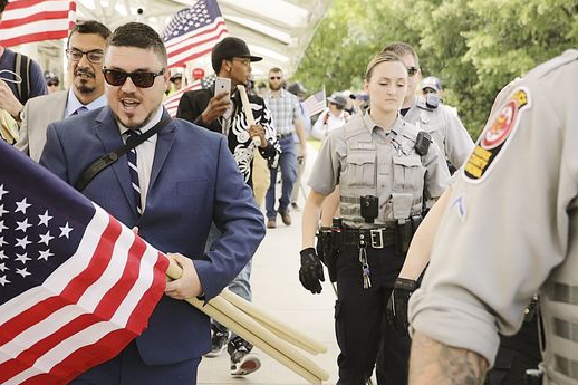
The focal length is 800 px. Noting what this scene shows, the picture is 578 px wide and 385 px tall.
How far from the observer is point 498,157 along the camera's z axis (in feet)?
5.24

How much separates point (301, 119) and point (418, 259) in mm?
11816

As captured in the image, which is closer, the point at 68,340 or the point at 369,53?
the point at 68,340

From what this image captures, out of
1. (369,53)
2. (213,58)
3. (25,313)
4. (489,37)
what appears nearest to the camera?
(25,313)

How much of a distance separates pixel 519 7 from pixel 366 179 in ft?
84.1

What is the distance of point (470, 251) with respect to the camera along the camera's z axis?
156cm

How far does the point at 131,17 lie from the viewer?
20.8m

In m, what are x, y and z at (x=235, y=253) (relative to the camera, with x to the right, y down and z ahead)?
(-0.20, 0.23, 2.96)

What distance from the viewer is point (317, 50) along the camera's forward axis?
4898 centimetres

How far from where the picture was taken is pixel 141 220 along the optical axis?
9.84ft

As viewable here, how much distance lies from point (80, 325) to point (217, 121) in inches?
133

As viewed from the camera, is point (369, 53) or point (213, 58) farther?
point (369, 53)

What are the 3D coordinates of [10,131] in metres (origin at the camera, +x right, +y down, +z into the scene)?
(-1.67, -0.36, 4.78)

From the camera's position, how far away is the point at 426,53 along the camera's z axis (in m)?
35.1

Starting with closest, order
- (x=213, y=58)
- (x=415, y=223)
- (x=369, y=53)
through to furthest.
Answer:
1. (x=415, y=223)
2. (x=213, y=58)
3. (x=369, y=53)

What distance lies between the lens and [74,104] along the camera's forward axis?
4.59 metres

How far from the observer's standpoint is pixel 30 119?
4.57 metres

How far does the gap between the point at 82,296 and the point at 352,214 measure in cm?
196

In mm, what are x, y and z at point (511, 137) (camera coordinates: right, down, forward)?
(436, -104, 1591)

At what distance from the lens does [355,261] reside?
4.26 m

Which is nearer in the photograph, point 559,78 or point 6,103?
point 559,78

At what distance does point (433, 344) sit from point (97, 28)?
3.74 meters

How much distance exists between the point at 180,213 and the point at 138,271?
1.14ft
